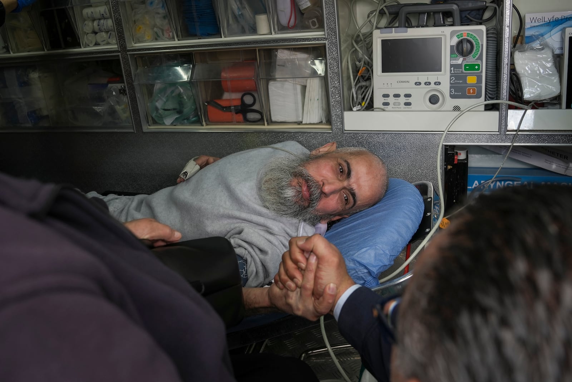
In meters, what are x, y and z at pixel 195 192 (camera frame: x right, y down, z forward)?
(-0.36, 0.01, 1.81)

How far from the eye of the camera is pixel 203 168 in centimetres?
195

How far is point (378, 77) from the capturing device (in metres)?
1.90

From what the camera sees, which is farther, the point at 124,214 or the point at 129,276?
the point at 124,214

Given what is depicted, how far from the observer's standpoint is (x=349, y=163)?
182cm

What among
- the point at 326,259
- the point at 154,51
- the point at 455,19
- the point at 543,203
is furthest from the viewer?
the point at 154,51

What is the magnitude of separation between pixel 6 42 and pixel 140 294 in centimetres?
260

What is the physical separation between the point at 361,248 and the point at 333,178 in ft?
1.16

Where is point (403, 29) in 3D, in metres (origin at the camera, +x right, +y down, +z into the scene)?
(0.46, -0.64, 1.81)

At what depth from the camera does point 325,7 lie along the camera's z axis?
1.83m

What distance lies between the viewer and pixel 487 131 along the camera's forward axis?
1.82 m

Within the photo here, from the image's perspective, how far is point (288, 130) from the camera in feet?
6.93

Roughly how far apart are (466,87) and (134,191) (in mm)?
1792

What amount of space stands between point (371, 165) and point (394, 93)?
1.06 feet

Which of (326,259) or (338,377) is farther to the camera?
(338,377)

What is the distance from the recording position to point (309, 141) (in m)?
2.10

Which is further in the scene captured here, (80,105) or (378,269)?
(80,105)

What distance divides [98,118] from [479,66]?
196 centimetres

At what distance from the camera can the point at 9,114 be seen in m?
2.77

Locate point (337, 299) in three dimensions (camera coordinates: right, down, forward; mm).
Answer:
(119, 252, 1068)

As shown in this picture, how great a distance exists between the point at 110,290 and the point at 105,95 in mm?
2234

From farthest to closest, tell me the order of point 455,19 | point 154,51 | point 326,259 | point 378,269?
1. point 154,51
2. point 455,19
3. point 378,269
4. point 326,259

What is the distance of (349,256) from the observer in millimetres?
1548
